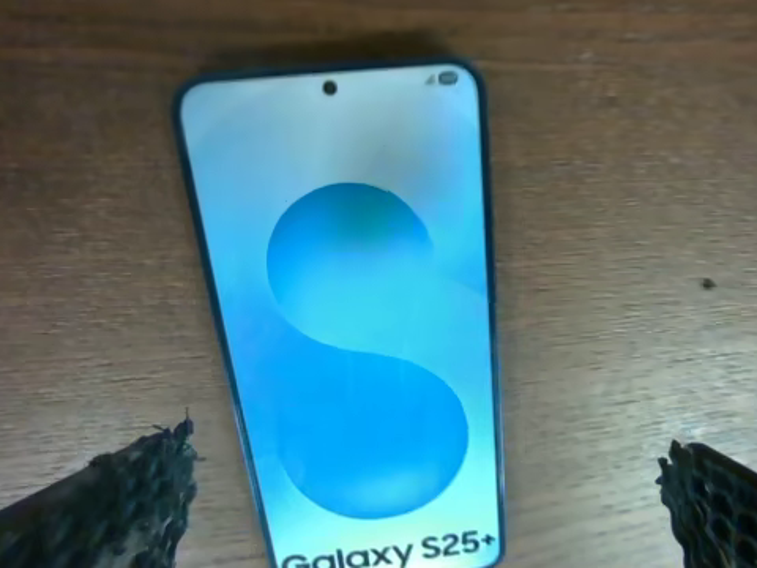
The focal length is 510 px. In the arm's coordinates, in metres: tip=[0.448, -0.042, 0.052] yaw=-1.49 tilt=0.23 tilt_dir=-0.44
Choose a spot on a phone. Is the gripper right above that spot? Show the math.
Phone: pixel (347, 300)
Going straight down, the gripper lands at: (415, 358)
Gap right in the image ≈ -0.018 m
Gap up in the image ≈ 0.017 m
Image right, in the arm's axes = (cos(yaw), sin(yaw)) = (cos(-1.49), sin(-1.49)) = (0.081, -0.997)
Image up, in the arm's axes = (-sin(yaw), cos(yaw)) = (0.997, 0.081)
Move = gap right · image right + gap up · image up = -0.018 · (0.081, -0.997) + 0.017 · (0.997, 0.081) = (0.015, 0.019) m
Target = tip + move = (0.448, -0.042) + (0.015, 0.019) = (0.463, -0.023) m
Distance to move = √(0.015² + 0.019²) = 0.024 m
Lined up (within 0.02 m)? 0.024 ≥ 0.02, so no
